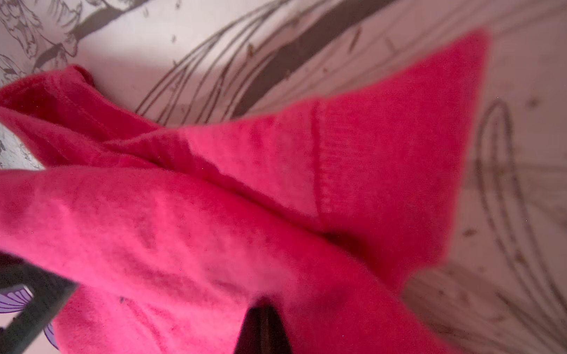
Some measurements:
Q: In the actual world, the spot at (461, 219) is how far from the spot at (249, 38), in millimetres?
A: Roughly 63 millimetres
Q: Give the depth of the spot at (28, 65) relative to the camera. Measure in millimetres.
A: Roughly 136 millimetres
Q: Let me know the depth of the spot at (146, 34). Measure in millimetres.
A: Roughly 77 millimetres
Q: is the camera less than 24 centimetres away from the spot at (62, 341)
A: Yes
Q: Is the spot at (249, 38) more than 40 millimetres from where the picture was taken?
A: Yes
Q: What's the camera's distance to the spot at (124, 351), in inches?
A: Roughly 5.3 inches
